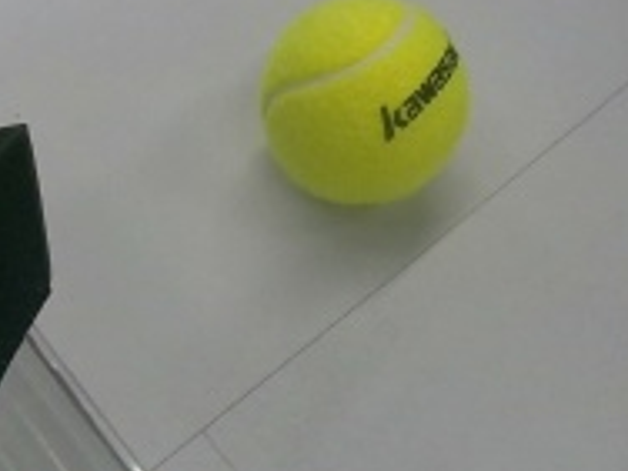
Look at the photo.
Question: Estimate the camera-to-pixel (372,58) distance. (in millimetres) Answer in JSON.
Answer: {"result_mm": 204}

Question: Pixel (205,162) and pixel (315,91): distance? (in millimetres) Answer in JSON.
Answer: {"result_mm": 64}

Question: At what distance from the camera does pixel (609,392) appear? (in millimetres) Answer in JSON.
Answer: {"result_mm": 222}

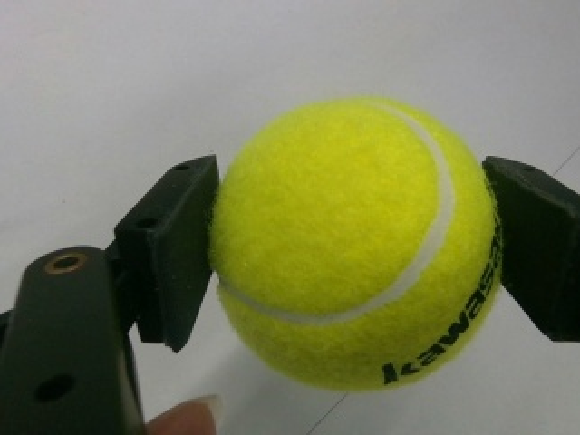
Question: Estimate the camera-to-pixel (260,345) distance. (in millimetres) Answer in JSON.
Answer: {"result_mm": 88}

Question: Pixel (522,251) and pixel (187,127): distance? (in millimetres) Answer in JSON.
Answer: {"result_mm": 178}

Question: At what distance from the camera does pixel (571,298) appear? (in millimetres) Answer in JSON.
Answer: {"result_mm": 75}

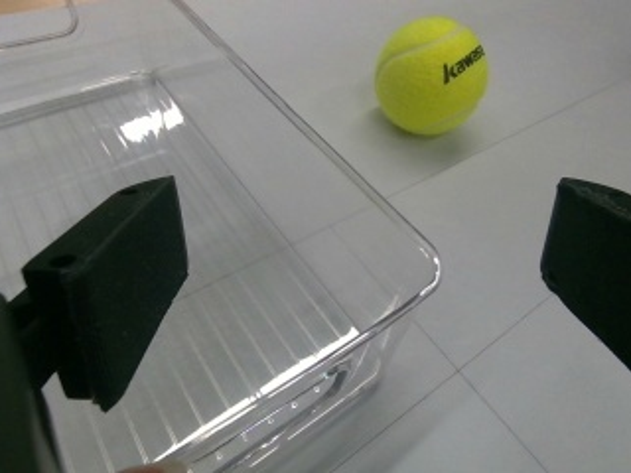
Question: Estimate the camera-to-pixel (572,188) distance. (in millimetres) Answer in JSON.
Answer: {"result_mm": 84}

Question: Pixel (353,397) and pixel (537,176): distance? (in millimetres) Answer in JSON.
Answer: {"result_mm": 181}

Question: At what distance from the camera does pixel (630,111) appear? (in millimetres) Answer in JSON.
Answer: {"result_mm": 308}

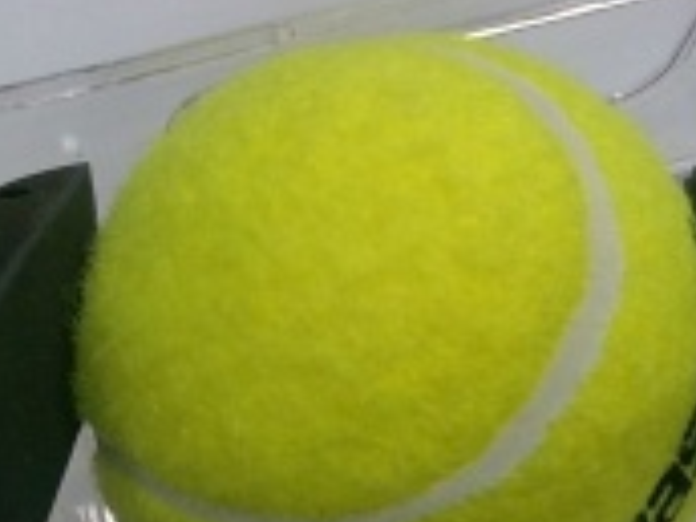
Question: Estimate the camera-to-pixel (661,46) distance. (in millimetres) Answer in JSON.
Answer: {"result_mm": 205}

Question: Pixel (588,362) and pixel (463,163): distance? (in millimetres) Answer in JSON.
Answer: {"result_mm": 22}

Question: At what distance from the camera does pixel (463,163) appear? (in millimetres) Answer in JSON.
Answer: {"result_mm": 83}

